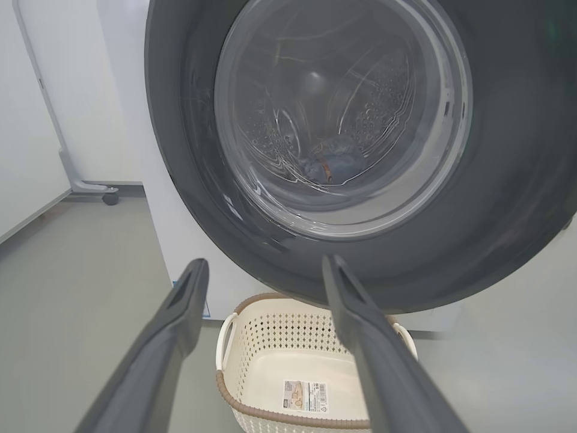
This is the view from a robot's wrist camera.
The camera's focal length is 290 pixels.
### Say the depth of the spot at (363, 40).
15 inches

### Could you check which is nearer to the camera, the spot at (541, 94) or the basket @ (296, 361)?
the spot at (541, 94)

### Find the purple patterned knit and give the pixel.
can't see any purple patterned knit

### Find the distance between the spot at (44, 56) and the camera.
33 inches

